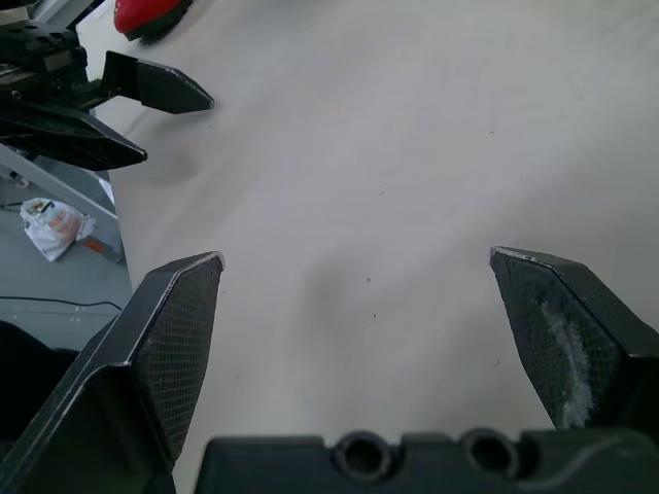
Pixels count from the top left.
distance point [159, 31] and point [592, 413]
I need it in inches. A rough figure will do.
17
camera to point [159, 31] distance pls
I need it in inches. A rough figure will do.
15
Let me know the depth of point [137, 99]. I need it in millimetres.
266
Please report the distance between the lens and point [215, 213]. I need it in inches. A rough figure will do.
8
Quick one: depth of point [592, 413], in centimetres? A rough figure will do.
6
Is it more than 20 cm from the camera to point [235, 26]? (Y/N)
Y.
